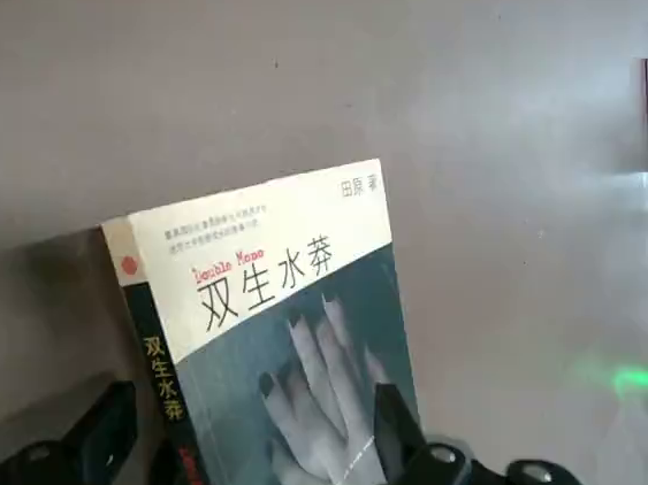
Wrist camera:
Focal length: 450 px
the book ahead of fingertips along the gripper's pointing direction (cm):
2.9
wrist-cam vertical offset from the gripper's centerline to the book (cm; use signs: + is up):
3.1
